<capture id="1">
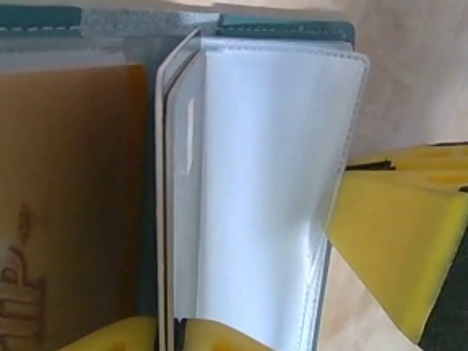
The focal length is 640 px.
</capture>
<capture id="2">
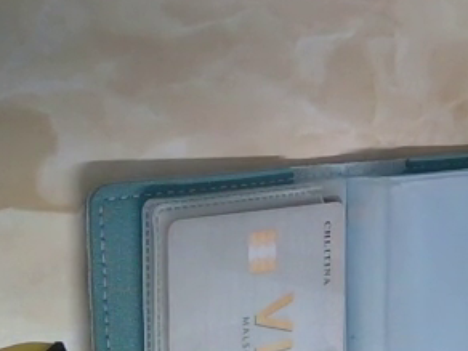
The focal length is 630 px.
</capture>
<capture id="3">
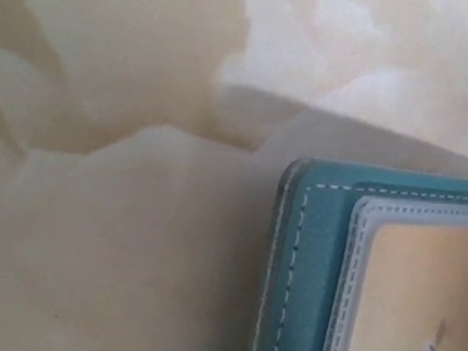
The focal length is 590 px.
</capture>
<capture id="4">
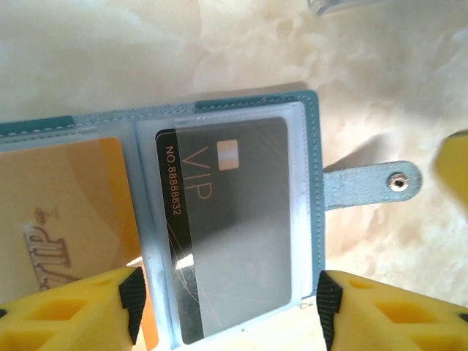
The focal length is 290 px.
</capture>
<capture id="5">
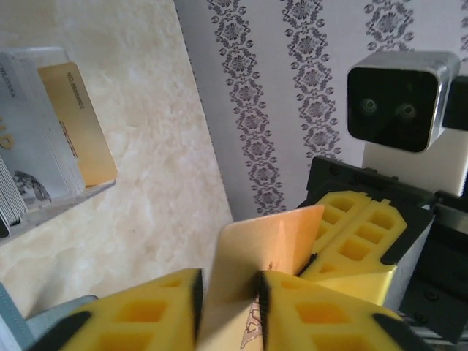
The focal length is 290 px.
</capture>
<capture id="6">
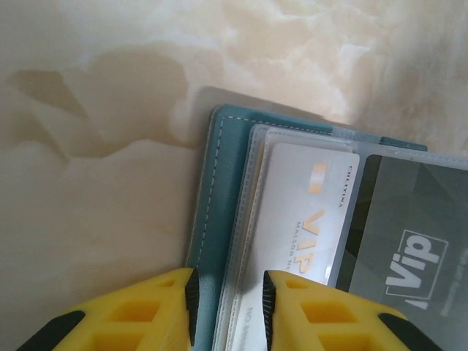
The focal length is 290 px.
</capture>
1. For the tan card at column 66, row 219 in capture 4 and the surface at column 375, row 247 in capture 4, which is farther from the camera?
the surface at column 375, row 247 in capture 4
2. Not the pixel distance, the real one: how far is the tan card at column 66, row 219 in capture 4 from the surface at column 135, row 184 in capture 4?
23 millimeters
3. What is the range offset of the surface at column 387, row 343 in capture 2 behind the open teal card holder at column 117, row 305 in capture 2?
37 millimeters
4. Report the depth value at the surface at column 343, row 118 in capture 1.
159 millimeters
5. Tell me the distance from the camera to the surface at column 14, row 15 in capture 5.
230 millimeters
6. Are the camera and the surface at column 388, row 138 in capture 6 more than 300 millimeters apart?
no
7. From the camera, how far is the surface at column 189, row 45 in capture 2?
164 millimeters
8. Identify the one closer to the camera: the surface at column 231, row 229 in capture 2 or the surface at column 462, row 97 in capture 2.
the surface at column 231, row 229 in capture 2
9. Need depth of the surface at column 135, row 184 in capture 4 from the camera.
98 millimeters
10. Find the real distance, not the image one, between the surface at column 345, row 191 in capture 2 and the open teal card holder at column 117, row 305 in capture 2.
70 millimeters
